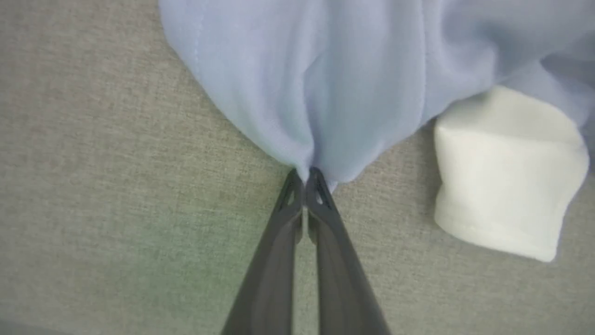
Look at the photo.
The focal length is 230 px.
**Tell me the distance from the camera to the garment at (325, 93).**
Approx. 3.9 inches

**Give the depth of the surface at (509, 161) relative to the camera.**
Approx. 4.1 inches

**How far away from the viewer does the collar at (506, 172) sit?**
Approx. 4.1 inches

